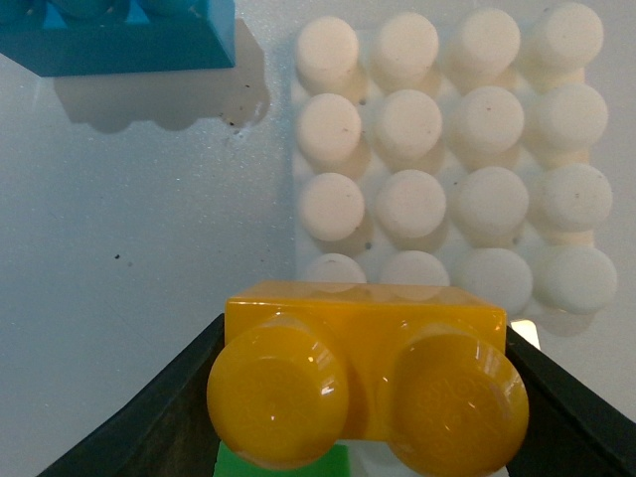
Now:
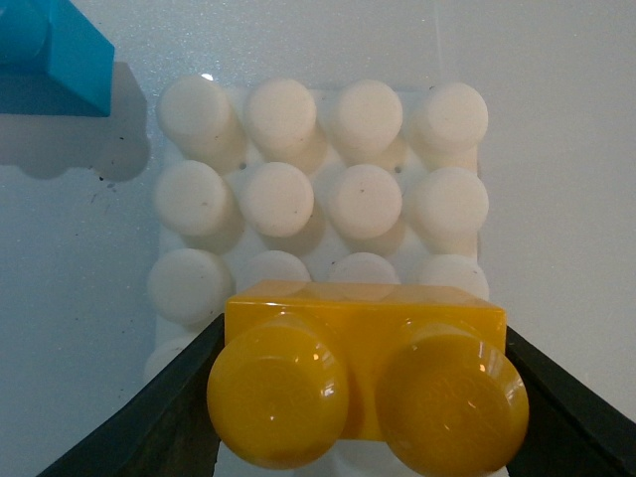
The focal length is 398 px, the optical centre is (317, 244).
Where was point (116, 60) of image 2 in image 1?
[235, 16]
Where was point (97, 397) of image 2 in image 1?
hidden
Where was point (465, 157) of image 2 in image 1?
[574, 77]
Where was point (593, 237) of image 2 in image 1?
out of view
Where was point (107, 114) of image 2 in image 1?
[233, 65]
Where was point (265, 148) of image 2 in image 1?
[393, 79]
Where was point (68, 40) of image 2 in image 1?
out of view
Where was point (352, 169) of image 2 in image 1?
[476, 90]
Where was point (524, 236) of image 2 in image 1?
[630, 151]
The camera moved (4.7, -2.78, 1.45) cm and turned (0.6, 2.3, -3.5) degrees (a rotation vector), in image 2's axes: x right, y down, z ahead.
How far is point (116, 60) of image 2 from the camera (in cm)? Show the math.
Same point in image 1: (235, 16)
Lens distortion: small
Without the rotation = (235, 16) rotated by (-0.6, -2.3, 3.5) degrees = (233, 15)
Parallax in x = 233 - 116 = 117 px
Pixels from centre = 233 - 317 = -84 px
Depth = (focal length * move right - pixels from centre * move ahead) / parallax = (398 * 4.7 - (-84) * 1.45) / 117 = (1870.6 - (-121.8)) / 117 = 1992.4 / 117 = 17.0 cm
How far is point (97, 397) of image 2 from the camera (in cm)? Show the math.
Same point in image 1: hidden, so can't triangulate
Depth by eye: about 16.1 cm
